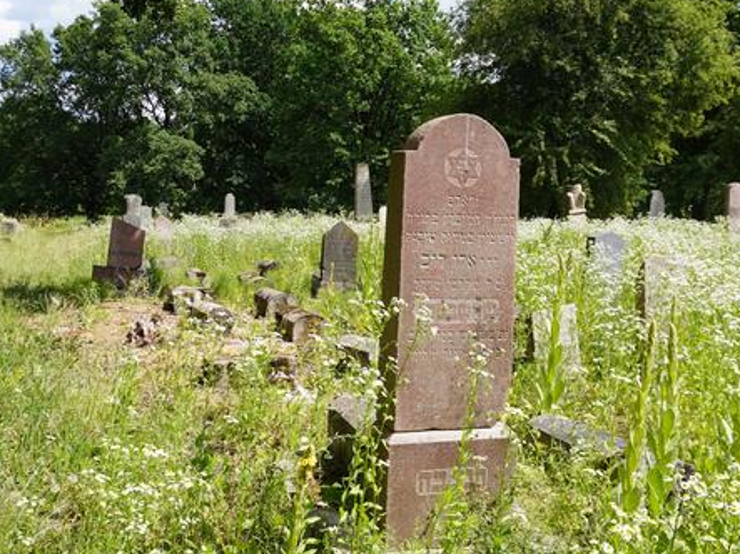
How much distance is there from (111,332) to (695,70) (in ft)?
89.2

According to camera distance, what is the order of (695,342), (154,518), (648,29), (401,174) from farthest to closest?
1. (648,29)
2. (695,342)
3. (401,174)
4. (154,518)

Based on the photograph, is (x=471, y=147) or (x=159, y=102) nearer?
(x=471, y=147)

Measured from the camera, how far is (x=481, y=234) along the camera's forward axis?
448 cm

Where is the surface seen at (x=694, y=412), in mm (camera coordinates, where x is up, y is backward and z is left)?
(-1076, -5657, -2563)

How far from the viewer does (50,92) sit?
41.0 metres

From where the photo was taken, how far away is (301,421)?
18.3 ft

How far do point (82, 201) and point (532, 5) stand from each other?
27.3m

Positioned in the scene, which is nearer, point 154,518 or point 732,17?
point 154,518

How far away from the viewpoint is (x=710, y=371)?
5979mm

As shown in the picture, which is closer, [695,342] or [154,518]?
[154,518]

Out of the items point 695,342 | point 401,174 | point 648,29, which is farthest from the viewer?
point 648,29

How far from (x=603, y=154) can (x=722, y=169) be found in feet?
26.0

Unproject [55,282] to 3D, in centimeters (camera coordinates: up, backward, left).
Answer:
(-10, -1201, 541)

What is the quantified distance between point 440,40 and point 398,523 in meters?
35.8

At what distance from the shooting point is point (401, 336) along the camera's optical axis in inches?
165

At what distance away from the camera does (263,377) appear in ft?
13.3

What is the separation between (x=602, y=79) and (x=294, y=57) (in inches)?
648

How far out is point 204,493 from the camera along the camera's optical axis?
389cm

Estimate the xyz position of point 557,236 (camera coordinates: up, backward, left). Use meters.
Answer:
(0.87, -14.96, -3.95)

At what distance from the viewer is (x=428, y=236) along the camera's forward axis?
14.1ft

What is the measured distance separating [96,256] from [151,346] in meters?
8.76

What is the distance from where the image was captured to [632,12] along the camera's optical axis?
2817 centimetres
